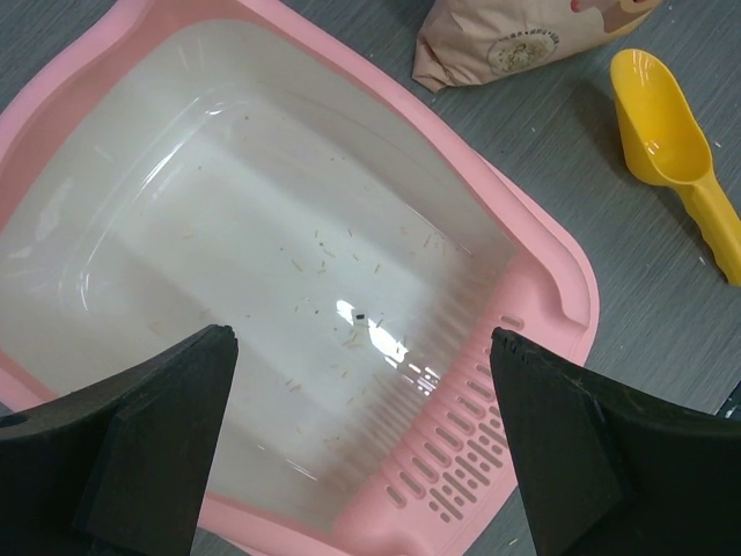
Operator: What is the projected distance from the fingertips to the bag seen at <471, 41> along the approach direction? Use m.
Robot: About 0.260 m.
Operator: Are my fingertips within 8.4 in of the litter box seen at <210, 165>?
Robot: Nope.
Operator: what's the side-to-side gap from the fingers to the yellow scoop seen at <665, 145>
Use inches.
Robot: Right by 10.1 in.
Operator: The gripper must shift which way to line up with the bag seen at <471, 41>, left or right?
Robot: Right.
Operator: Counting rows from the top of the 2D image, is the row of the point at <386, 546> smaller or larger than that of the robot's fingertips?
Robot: Larger.
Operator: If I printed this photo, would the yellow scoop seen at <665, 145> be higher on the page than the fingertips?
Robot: Yep.
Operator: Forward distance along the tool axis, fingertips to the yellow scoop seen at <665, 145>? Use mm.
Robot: About 252 mm.
